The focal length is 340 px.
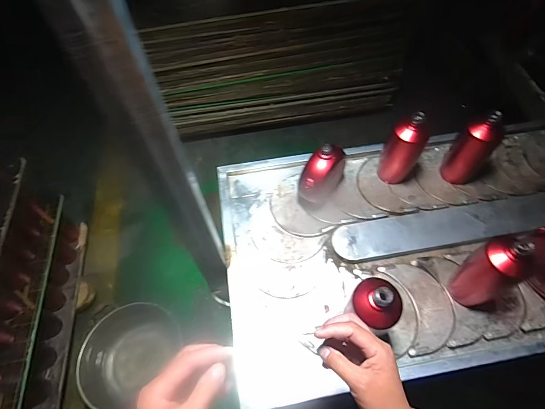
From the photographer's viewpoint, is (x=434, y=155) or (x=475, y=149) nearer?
(x=475, y=149)

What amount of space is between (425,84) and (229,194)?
104.7 centimetres

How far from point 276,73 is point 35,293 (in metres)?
1.210

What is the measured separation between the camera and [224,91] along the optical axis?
1515mm

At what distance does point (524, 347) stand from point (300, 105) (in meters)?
1.265

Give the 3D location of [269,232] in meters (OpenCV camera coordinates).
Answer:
(-0.005, 0.063, 0.776)

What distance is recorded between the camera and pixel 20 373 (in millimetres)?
977

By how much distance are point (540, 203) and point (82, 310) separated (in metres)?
1.480

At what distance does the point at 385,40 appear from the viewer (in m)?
1.432

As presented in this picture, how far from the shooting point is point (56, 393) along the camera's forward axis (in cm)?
114.0

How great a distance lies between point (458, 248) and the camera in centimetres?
74.0

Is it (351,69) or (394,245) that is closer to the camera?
(394,245)

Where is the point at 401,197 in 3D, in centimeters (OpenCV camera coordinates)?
(31.4, -1.9, 82.4)

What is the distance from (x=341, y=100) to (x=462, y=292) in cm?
120.1

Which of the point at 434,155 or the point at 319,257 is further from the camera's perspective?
the point at 434,155

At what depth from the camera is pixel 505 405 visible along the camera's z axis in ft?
3.833

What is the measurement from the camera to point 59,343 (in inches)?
47.61

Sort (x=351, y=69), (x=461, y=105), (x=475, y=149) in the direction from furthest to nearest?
1. (x=351, y=69)
2. (x=461, y=105)
3. (x=475, y=149)

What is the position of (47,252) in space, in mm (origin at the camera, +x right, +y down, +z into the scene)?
(-763, 159, 1185)

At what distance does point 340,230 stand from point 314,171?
0.146m

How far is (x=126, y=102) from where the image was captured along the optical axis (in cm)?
35.7

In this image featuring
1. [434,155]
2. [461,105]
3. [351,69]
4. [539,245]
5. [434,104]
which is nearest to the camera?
[539,245]

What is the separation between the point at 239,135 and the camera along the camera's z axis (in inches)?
66.07
